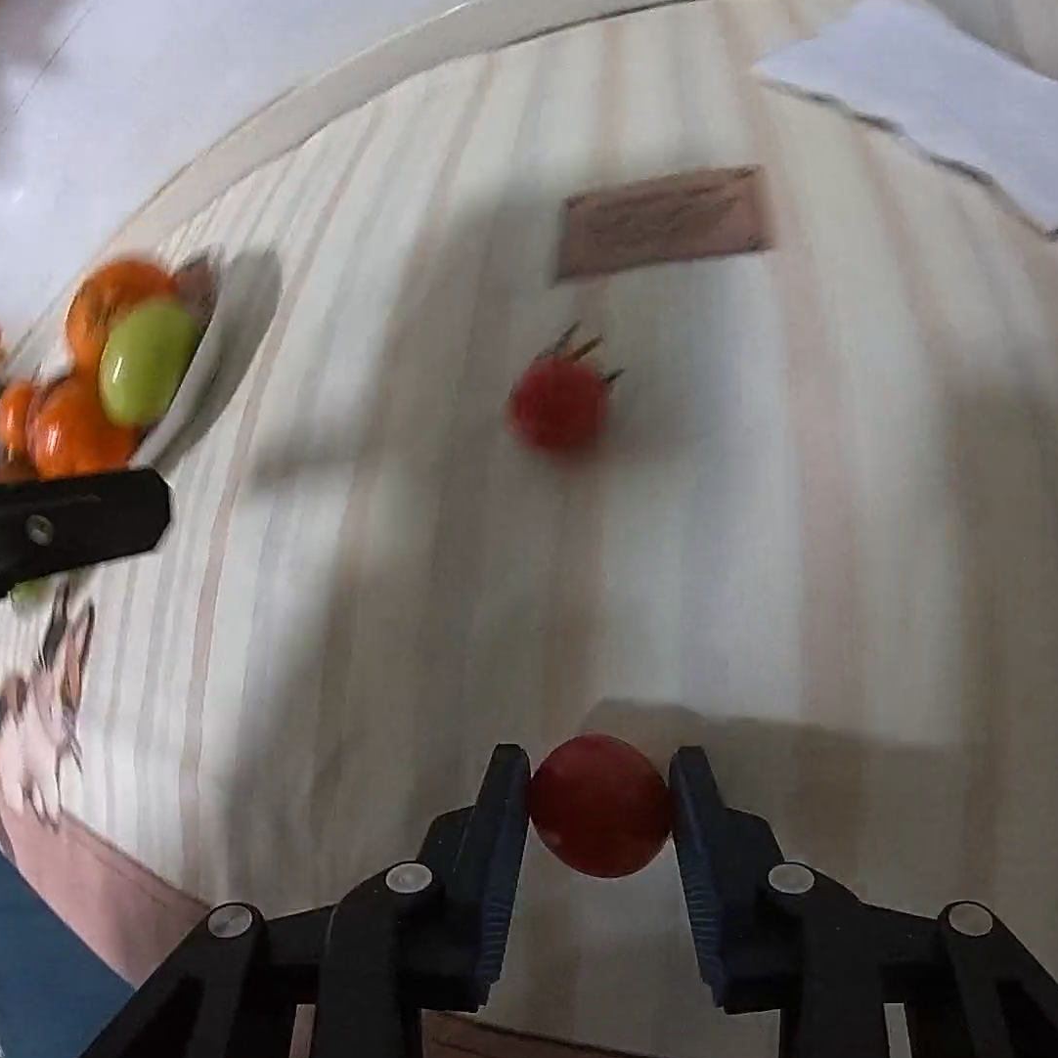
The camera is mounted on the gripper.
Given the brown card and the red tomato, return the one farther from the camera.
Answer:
The brown card sits farther back.
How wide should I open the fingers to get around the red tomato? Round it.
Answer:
1 inch
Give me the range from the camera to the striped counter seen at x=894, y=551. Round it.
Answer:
Somewhere near 5 inches.
